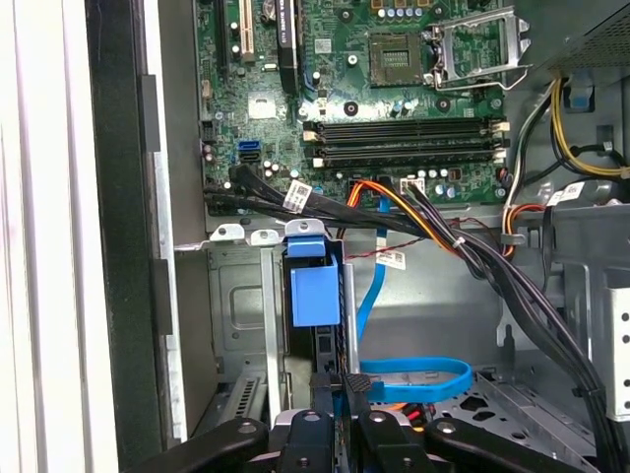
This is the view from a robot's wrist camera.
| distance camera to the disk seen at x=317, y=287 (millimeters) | 175 |
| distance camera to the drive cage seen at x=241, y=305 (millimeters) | 330 |
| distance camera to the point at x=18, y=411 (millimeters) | 334 |
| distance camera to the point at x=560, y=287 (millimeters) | 267 |
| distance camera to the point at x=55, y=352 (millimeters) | 334 |
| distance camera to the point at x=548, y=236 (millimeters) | 256 |
